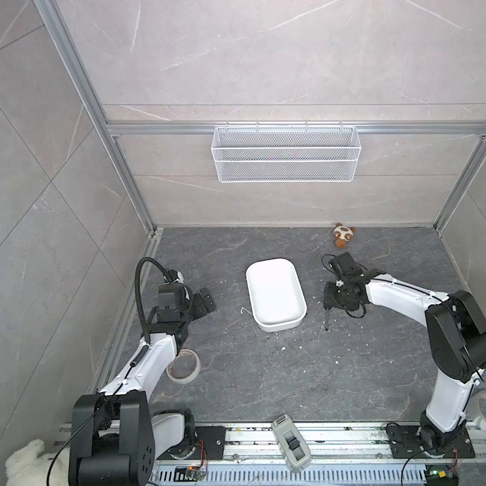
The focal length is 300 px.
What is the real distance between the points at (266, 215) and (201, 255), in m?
0.304
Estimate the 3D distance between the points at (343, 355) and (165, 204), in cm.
85.1
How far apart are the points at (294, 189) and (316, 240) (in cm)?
21.4
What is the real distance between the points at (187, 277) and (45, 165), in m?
0.515
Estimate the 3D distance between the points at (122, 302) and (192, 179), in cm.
50.2
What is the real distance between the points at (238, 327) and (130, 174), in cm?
64.9
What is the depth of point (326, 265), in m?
1.113
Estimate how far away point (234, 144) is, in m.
0.997
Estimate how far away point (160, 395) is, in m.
0.825
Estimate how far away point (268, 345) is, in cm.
91.3
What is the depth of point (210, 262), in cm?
111.3
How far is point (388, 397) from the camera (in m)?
0.824
